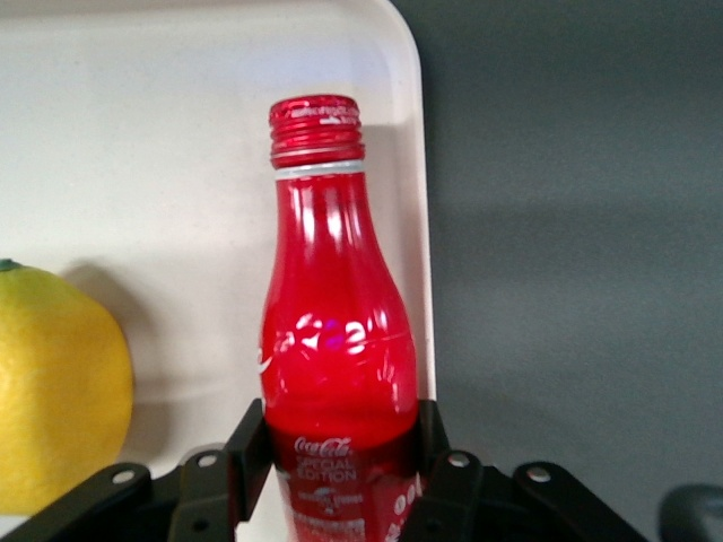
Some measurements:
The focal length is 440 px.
Operator: lemon visible? (yes/no)
Robot: yes
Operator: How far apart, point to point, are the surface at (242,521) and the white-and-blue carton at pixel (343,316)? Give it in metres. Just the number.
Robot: not in the image
Operator: Check: the surface at (121,54) nearer than 0.3 m to camera? (yes/no)
Robot: yes
